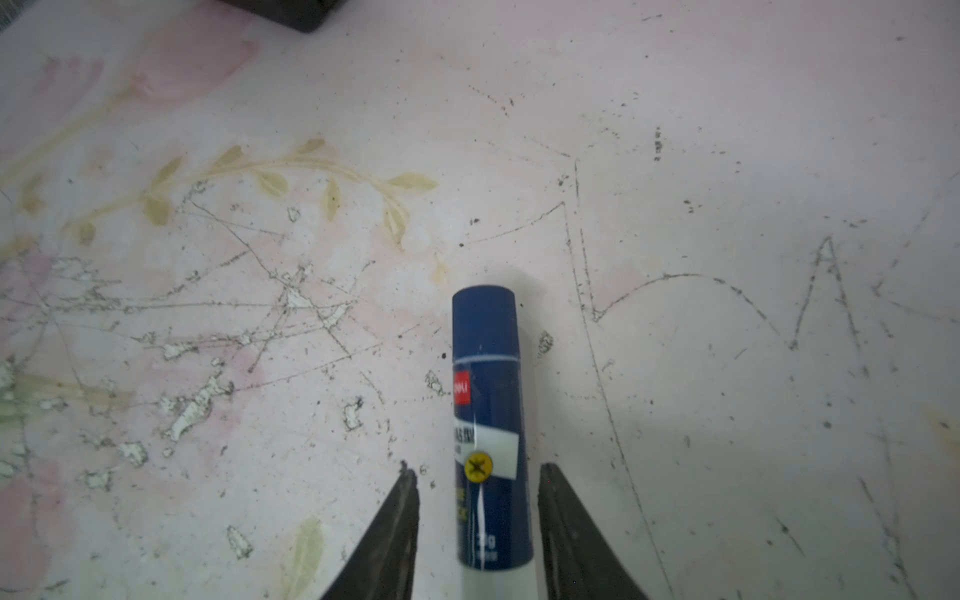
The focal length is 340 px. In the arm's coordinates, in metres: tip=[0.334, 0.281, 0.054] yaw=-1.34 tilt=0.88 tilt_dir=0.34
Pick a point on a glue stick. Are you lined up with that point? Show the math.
Glue stick: pixel (485, 415)
Spot straight below the gripper: (483, 481)
Error right in the image ≈ 0.001 m
Error up in the image ≈ 0.018 m
Image right, in the arm's axes = (cos(yaw), sin(yaw)) = (cos(-1.34), sin(-1.34)) = (0.229, -0.973)
Image up, in the arm's axes = (-sin(yaw), cos(yaw)) = (0.973, 0.229)
Move = error right × image right + error up × image up = 0.001 × (0.229, -0.973) + 0.018 × (0.973, 0.229) = (0.018, 0.003) m
New position = tip + move = (0.334, 0.281) + (0.018, 0.003) = (0.352, 0.284) m
Distance to move = √(0.018² + 0.003²) = 0.018 m
Lined up (within 0.02 m)? 0.018 < 0.02, so yes
